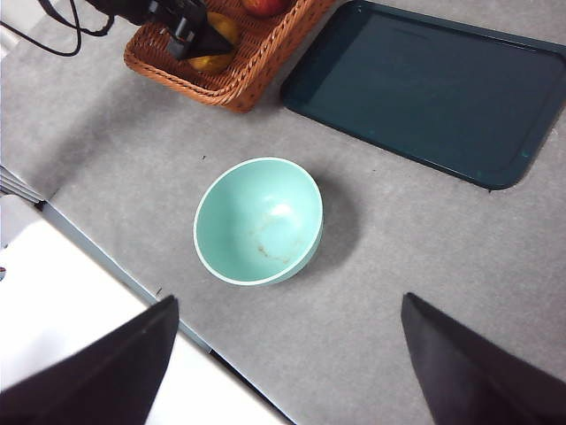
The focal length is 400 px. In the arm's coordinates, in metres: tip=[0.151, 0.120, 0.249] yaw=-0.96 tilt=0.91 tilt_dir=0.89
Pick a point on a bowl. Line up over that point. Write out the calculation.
Bowl: pixel (258, 221)
Where the gripper would land: (385, 379)
Offset right in the picture ~ -0.111 m
Offset up in the picture ~ 0.151 m
Picture right, in the arm's axes = (cos(yaw), sin(yaw)) = (cos(-0.96), sin(-0.96)) = (0.574, -0.819)
Picture up, in the arm's axes = (-sin(yaw), cos(yaw)) = (0.819, 0.574)
Move = offset right * picture right + offset up * picture up = -0.111 * (0.574, -0.819) + 0.151 * (0.819, 0.574) = (0.060, 0.178) m
New position = tip + move = (0.151, 0.120) + (0.060, 0.178) = (0.211, 0.298) m
Distance to move = sqrt(0.060**2 + 0.178**2) = 0.188 m
Lined up to begin with (within 0.02 m)? 0.188 >= 0.02, so no
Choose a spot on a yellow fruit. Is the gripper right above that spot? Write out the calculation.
Yellow fruit: pixel (217, 60)
Where the gripper would land: (385, 379)
Offset right in the picture ~ -0.154 m
Offset up in the picture ~ 0.350 m
Picture right, in the arm's axes = (cos(yaw), sin(yaw)) = (cos(-0.96), sin(-0.96)) = (0.574, -0.819)
Picture up, in the arm's axes = (-sin(yaw), cos(yaw)) = (0.819, 0.574)
Move = offset right * picture right + offset up * picture up = -0.154 * (0.574, -0.819) + 0.350 * (0.819, 0.574) = (0.198, 0.327) m
New position = tip + move = (0.151, 0.120) + (0.198, 0.327) = (0.349, 0.447) m
Distance to move = sqrt(0.198**2 + 0.327**2) = 0.382 m
Lined up (within 0.02 m)? 0.382 >= 0.02, so no
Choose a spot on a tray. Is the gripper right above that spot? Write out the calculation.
Tray: pixel (424, 89)
Where the gripper would land: (385, 379)
Offset right in the picture ~ 0.069 m
Offset up in the picture ~ 0.269 m
Picture right, in the arm's axes = (cos(yaw), sin(yaw)) = (cos(-0.96), sin(-0.96)) = (0.574, -0.819)
Picture up, in the arm's axes = (-sin(yaw), cos(yaw)) = (0.819, 0.574)
Move = offset right * picture right + offset up * picture up = 0.069 * (0.574, -0.819) + 0.269 * (0.819, 0.574) = (0.260, 0.098) m
New position = tip + move = (0.151, 0.120) + (0.260, 0.098) = (0.411, 0.218) m
Distance to move = sqrt(0.260**2 + 0.098**2) = 0.278 m
Lined up (within 0.02 m)? 0.278 >= 0.02, so no
